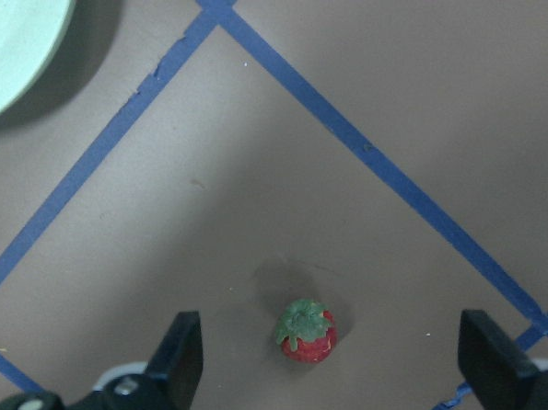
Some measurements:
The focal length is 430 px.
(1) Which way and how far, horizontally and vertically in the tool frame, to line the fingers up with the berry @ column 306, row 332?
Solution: Left: 8 millimetres; down: 32 millimetres
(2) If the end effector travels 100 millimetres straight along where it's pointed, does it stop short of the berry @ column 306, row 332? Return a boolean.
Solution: False
